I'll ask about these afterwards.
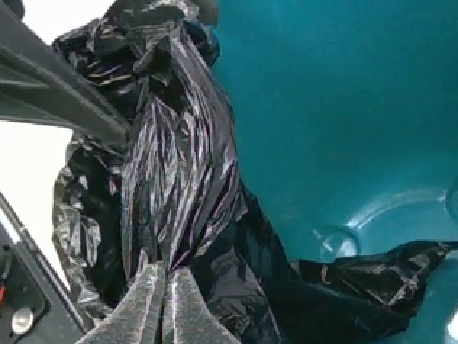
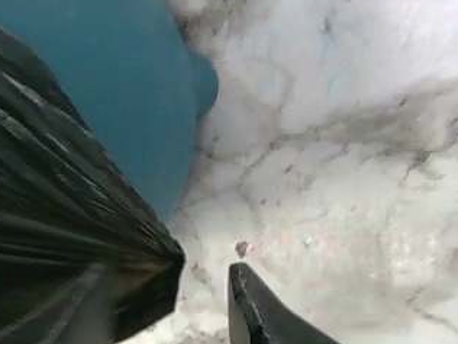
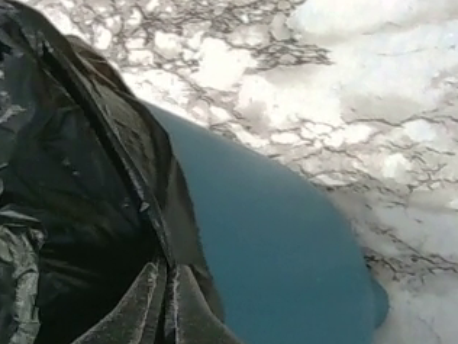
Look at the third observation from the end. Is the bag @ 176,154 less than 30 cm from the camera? Yes.
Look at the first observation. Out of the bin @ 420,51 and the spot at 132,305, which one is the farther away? The bin @ 420,51.
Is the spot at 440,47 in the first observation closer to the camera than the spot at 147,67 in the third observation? Yes.
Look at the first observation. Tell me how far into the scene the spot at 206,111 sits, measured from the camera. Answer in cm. Around 19.8 cm.
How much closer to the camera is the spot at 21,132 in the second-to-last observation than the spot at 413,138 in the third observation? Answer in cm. 20.9 cm.
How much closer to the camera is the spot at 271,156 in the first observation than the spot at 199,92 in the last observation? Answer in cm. 6.9 cm.
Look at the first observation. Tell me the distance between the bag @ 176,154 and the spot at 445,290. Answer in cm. Around 31.1 cm.
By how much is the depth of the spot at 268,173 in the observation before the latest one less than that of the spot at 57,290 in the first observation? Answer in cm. 31.1 cm.
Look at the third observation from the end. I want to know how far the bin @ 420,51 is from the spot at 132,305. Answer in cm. Around 29.1 cm.
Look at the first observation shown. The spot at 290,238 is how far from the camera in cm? Around 46.8 cm.
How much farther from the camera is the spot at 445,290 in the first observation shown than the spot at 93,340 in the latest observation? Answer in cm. 34.0 cm.
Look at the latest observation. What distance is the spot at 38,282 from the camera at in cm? Around 17.6 cm.
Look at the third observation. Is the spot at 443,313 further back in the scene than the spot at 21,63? Yes.
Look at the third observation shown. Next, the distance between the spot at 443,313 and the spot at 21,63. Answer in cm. Around 27.1 cm.
